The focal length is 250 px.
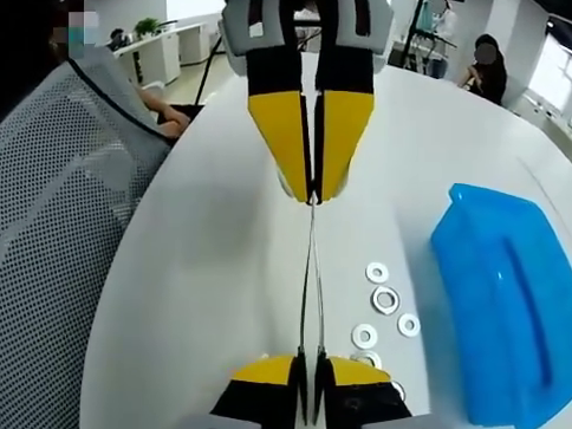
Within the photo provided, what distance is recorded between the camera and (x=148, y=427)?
86 millimetres

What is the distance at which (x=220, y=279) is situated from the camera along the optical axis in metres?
0.155

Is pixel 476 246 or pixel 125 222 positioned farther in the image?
pixel 125 222

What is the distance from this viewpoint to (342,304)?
0.475ft

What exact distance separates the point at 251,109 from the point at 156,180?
172 mm

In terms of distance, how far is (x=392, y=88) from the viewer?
18.02 inches

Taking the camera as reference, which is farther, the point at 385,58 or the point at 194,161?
the point at 194,161

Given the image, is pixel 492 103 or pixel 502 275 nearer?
pixel 502 275

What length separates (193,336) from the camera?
12.9cm

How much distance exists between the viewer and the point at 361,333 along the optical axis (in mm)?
131

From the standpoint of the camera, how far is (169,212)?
0.640 ft

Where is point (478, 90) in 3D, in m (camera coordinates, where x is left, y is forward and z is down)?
(-1.556, 1.466, -1.136)

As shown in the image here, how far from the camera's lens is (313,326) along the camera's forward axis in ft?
0.442

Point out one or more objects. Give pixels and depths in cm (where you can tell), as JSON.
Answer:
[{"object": "blue plastic container", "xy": [512, 300], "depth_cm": 13.6}, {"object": "mesh office chair", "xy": [27, 277]}]

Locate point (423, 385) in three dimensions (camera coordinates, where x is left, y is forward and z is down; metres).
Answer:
(-0.080, 0.105, 0.100)

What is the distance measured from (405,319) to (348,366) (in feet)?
0.238

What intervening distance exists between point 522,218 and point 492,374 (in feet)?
0.521

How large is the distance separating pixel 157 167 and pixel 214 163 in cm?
7.6
